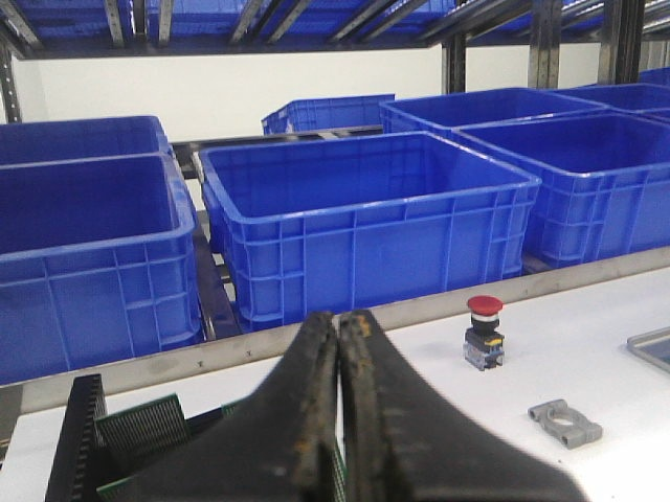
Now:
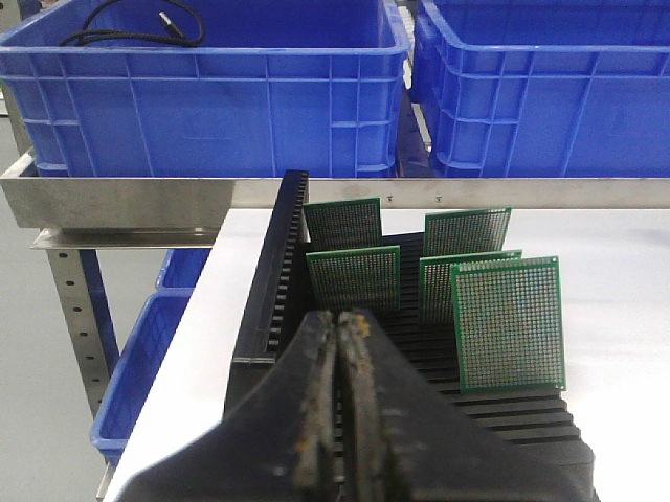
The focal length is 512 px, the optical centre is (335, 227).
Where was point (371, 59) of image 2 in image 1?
[157, 243]
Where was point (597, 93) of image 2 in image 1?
[363, 239]
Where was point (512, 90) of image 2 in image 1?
[293, 249]
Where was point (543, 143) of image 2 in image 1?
[331, 286]
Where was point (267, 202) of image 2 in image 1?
[62, 398]
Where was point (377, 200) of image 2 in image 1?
[175, 396]
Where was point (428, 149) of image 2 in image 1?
[232, 303]
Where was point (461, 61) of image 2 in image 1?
[243, 232]
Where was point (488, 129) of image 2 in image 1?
[280, 283]
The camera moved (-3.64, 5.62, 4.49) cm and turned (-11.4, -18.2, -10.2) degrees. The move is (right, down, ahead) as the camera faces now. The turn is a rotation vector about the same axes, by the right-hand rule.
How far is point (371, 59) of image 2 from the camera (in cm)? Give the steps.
Match in image 1: (157, 243)
Lens distortion: small
Corrected for the turn = (157, 243) rotated by (11.4, 18.2, 10.2) degrees = (333, 125)
Parallax in y = 125 - 59 = 66 px
Pixels from centre = 125 - 227 = -102 px
Depth = (focal length * move down - pixels from centre * move ahead) / parallax = (512 * 5.62 - (-102) * 4.49) / 66 = (2877.44 - (-457.98)) / 66 = 3335.42 / 66 = 50.5 cm
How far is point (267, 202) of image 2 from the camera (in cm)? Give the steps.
Match in image 1: (62, 398)
Lens distortion: small
Corrected for the turn = (62, 398) rotated by (11.4, 18.2, 10.2) degrees = (238, 248)
Parallax in y = 248 - 202 = 46 px
Pixels from centre = 248 - 227 = 21 px
Depth = (focal length * move down - pixels from centre * move ahead) / parallax = (512 * 5.62 - 21 * 4.49) / 46 = (2877.44 - 94.29) / 46 = 2783.15 / 46 = 60.5 cm
